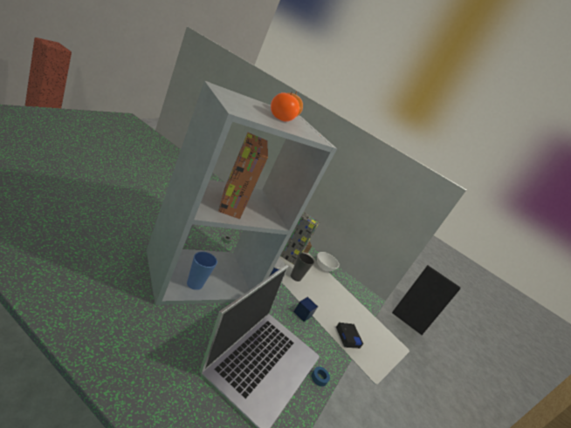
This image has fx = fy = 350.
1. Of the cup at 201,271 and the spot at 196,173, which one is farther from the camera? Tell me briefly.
Looks like the cup at 201,271.
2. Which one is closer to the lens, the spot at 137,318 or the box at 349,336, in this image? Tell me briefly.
the spot at 137,318
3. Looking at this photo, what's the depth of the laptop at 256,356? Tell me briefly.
The camera is 1014 millimeters from the laptop at 256,356.
